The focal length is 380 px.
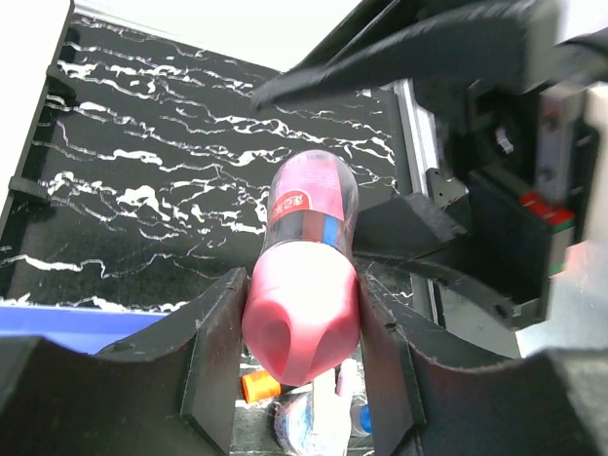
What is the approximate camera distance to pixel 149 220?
416mm

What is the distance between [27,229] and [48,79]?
17.1cm

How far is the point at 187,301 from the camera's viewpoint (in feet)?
0.37

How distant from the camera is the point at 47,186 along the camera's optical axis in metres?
0.39

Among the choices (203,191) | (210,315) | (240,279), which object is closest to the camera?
(210,315)

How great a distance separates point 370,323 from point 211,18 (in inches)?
24.46

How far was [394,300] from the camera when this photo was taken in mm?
116

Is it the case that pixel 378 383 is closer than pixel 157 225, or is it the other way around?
pixel 378 383

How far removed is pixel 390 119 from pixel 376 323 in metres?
0.58

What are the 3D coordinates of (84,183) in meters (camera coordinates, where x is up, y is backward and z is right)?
(0.048, -0.407, -0.236)

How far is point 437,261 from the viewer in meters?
0.19

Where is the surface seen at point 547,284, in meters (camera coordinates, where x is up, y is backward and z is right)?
(-0.023, -0.153, 0.100)

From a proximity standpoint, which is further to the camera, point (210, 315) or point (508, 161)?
point (508, 161)

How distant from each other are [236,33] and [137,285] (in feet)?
1.46

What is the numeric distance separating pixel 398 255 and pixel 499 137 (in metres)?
0.07

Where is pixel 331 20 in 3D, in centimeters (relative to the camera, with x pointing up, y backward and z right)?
(32.9, -60.1, 4.4)

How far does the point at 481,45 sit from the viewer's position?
10.7 cm

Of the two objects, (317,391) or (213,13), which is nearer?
(317,391)

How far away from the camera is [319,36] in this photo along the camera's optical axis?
62.5 cm

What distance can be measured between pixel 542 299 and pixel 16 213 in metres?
0.44

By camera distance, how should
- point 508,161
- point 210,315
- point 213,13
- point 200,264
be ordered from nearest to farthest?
point 210,315 → point 508,161 → point 200,264 → point 213,13

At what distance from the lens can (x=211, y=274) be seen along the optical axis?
0.41 meters

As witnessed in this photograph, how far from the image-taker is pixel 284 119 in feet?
1.80
